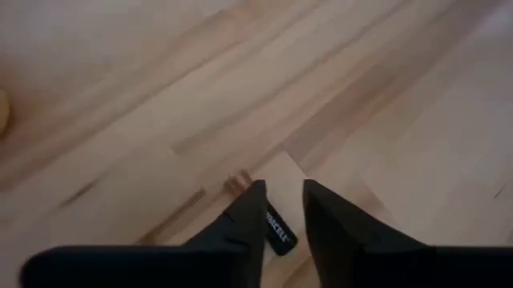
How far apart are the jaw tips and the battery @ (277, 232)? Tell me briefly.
Right now, the battery @ (277, 232) is 3.4 centimetres from the gripper tips.
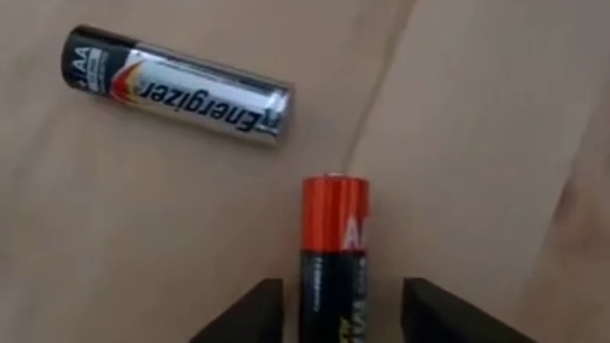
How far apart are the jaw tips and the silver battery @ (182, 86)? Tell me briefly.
Right now, the silver battery @ (182, 86) is 5.7 centimetres from the gripper tips.
